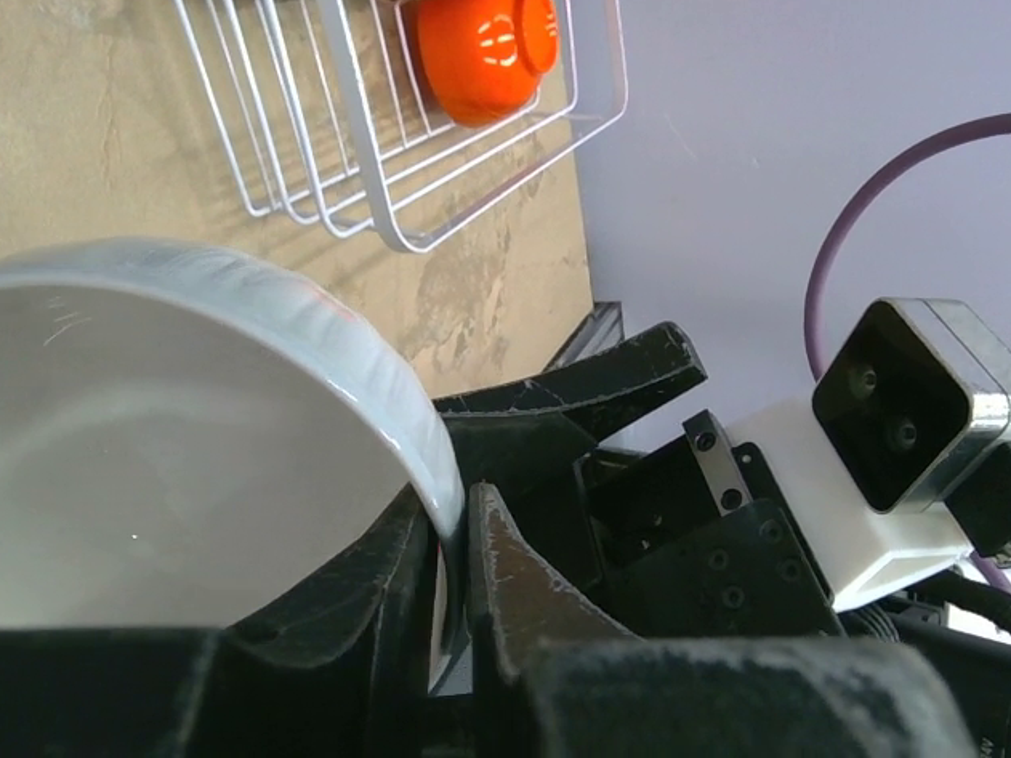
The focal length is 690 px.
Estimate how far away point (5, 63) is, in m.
0.254
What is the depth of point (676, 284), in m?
0.804
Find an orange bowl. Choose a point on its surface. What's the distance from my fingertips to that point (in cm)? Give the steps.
Where the fingertips would meet: at (454, 491), depth ≈ 14.8 cm
Orange bowl: at (486, 32), depth ≈ 42.0 cm
Ahead = object depth − fingertip depth = 42.0 − 14.8 = 27.2 cm
Right of the fingertips ≈ 0.6 cm
Down from the fingertips ≈ -23.4 cm
Distance = √(ahead² + right² + down²) = √(27.2² + 0.6² + (-23.4)²) = 35.9 cm
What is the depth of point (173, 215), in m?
0.320
